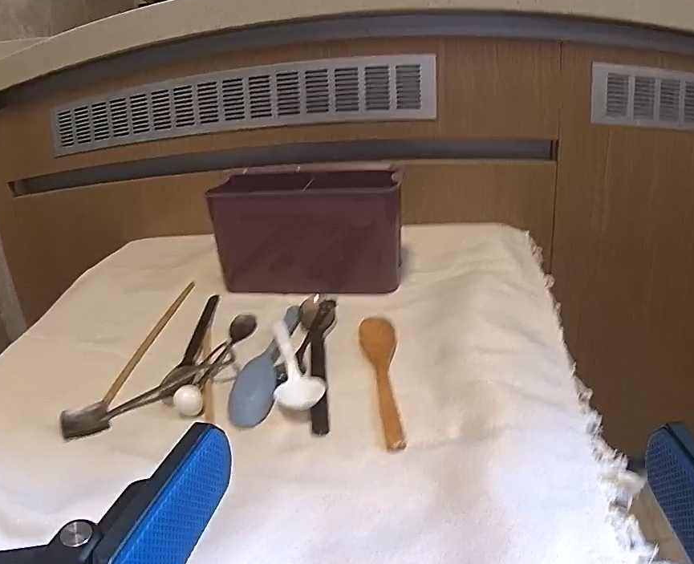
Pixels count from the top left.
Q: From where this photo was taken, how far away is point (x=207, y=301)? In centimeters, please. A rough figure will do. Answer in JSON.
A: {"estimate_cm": 48}
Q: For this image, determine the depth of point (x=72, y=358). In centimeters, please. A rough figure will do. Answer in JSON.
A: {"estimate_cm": 41}
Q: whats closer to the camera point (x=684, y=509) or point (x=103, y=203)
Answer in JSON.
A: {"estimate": "point (x=684, y=509)"}
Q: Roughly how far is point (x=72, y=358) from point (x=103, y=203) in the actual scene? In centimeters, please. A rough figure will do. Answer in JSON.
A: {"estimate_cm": 36}
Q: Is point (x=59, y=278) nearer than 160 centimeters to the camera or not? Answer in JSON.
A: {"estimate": true}
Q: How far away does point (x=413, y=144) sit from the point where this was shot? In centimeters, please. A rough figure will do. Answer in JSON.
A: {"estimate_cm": 59}
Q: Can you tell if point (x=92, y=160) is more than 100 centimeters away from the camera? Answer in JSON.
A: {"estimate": false}
